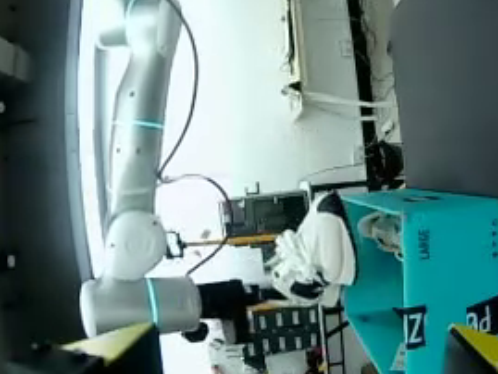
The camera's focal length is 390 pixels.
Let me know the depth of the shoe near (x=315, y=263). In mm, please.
Looks like 550 millimetres.
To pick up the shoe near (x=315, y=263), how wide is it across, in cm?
About 11.2 centimetres.
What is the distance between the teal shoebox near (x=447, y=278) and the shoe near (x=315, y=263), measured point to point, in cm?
That's roughly 18.6 centimetres.
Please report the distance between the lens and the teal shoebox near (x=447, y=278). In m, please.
Maybe 0.460 metres.
